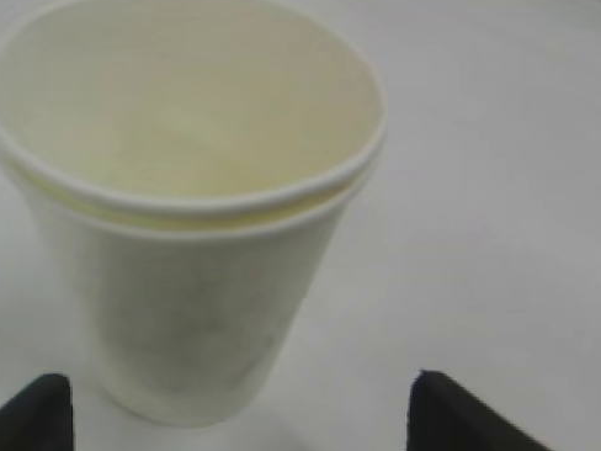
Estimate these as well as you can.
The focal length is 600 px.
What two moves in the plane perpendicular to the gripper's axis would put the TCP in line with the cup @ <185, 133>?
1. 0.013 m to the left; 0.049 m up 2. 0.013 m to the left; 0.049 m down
1.
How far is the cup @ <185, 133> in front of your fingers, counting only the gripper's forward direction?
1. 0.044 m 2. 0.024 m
1.
